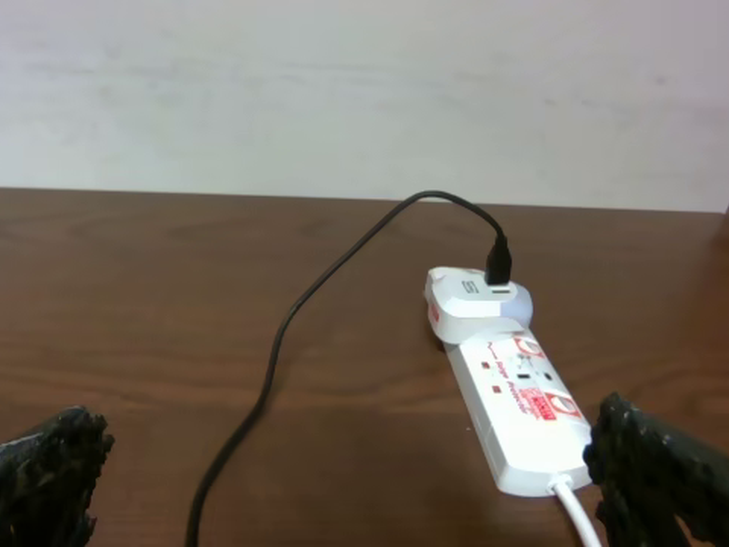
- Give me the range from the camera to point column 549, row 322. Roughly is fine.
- Point column 549, row 322 sits about 43 cm away.
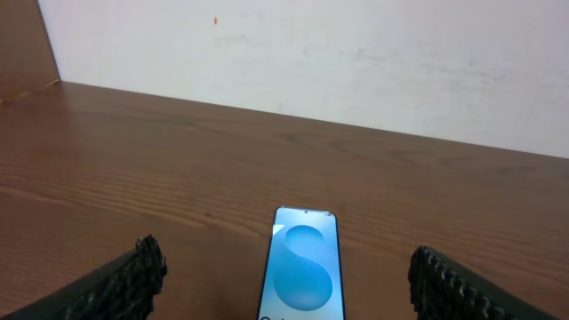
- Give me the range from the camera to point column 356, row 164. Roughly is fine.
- Point column 356, row 164 sits about 48 cm away.
